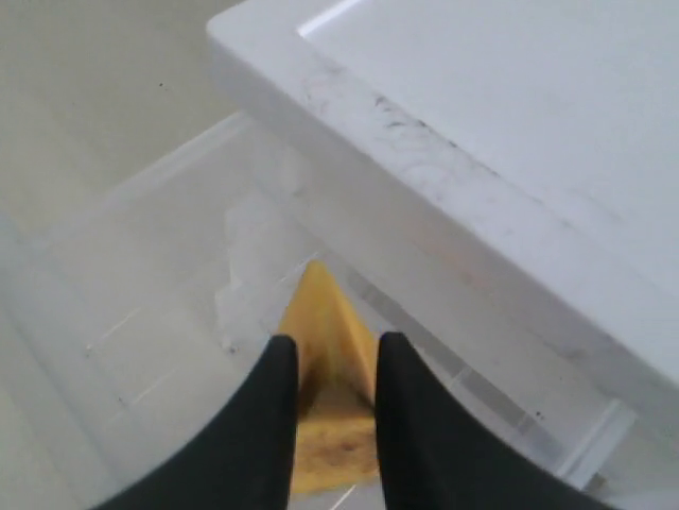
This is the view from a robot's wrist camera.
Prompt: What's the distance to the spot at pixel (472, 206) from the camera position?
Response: 127 mm

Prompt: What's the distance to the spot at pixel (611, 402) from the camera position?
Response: 133 mm

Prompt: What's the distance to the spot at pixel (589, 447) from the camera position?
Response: 165 mm

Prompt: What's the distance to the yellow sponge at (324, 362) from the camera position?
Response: 109 mm

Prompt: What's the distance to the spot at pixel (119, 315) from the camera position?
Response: 341 mm

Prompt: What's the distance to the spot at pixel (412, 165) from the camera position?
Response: 131 mm

